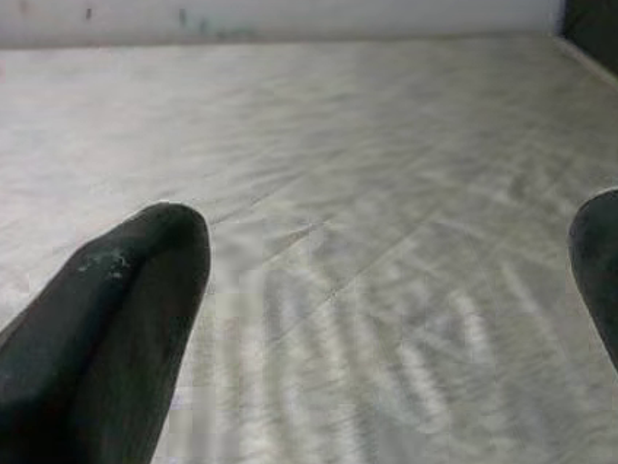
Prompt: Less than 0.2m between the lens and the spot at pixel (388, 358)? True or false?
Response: False

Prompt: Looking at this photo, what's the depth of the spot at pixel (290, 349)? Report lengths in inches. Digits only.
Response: 23.0

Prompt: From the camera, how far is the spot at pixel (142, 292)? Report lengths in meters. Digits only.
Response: 0.077

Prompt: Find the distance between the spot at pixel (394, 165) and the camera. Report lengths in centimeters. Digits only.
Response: 85.4

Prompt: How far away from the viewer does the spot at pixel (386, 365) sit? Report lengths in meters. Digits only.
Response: 0.567

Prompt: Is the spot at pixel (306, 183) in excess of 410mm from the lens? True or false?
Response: True

